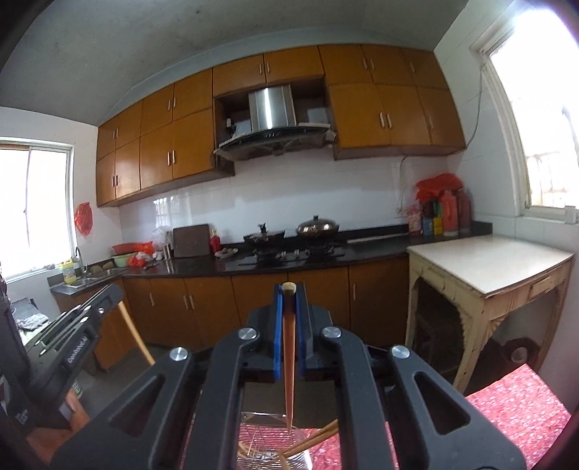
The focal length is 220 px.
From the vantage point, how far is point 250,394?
3.555ft

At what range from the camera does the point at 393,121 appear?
4.225ft

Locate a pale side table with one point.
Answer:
(488, 263)

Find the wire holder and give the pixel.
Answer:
(261, 430)

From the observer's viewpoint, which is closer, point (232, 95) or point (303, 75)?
point (303, 75)

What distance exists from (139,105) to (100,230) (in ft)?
4.472

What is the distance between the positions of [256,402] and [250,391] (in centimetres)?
10.7

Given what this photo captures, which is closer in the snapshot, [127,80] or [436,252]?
[436,252]

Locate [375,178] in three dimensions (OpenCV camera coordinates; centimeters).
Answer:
(71.6, -47.8, 169.8)

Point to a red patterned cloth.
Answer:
(517, 415)

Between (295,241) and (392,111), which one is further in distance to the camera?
(295,241)

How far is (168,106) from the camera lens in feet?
4.828

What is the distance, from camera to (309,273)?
1.299 meters

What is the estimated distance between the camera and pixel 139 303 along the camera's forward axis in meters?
1.519

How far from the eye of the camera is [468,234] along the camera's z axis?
124.4cm

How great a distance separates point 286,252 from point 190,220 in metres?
1.026

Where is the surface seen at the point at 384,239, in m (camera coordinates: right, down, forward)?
(0.749, 0.026, 1.638)

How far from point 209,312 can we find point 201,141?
1246 mm

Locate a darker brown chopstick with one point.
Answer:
(288,361)

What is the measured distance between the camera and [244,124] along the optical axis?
1773 millimetres

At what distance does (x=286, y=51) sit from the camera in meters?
1.301
